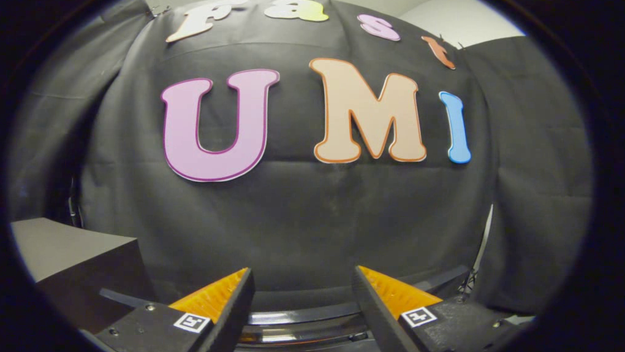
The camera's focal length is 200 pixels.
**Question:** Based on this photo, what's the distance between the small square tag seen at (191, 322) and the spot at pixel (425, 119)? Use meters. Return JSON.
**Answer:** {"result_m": 0.64}

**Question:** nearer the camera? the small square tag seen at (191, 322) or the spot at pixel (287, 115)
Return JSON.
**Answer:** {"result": "small square tag seen at (191, 322)"}

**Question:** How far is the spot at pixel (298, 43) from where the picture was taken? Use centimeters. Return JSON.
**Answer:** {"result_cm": 44}

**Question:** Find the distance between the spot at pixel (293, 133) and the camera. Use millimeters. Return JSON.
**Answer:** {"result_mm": 427}

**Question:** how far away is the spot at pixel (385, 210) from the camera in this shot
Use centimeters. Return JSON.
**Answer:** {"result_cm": 47}

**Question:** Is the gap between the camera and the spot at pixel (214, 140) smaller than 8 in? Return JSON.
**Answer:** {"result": false}

